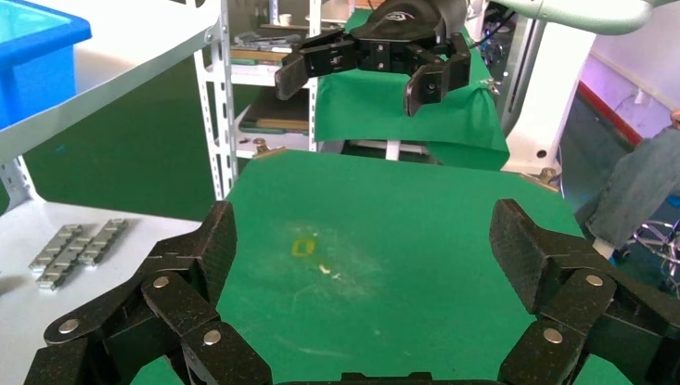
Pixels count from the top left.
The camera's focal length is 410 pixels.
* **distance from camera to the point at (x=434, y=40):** 37.5 cm
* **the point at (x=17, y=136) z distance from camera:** 29.5 cm
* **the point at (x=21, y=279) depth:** 66.8 cm
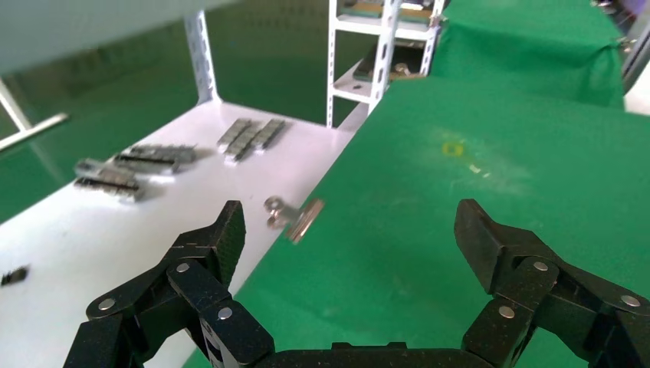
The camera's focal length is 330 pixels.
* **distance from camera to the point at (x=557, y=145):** 56.6 cm
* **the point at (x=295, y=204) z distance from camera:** 61.4 cm
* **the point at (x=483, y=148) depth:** 55.6 cm
